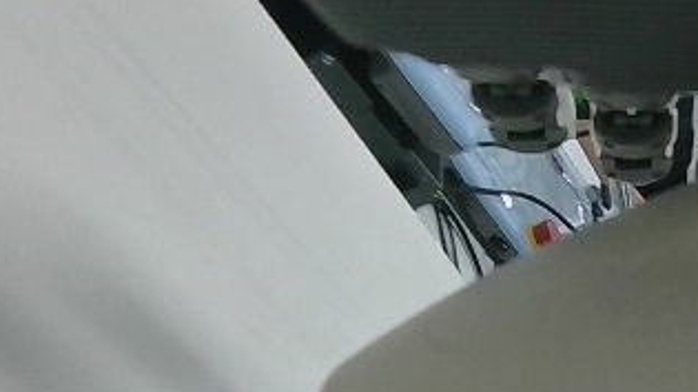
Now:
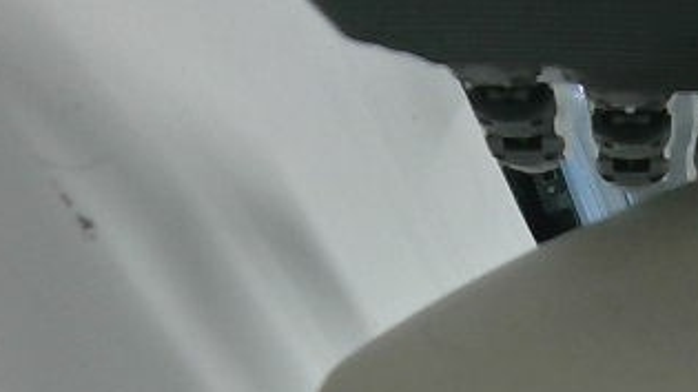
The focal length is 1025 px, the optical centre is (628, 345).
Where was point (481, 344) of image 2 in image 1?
moved
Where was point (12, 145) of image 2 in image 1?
out of view
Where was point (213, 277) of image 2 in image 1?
out of view
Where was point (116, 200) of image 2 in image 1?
out of view
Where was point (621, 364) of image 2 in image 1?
moved
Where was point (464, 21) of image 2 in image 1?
on the gripper
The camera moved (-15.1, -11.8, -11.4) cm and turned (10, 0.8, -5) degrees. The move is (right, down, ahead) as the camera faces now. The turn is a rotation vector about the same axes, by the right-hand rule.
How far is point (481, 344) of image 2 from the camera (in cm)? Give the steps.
In image 1: it moved, so can't triangulate
Estimated depth ≈ 13.0 cm
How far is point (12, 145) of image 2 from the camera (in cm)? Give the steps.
In image 1: out of view, so can't triangulate
Estimated depth ≈ 19.5 cm
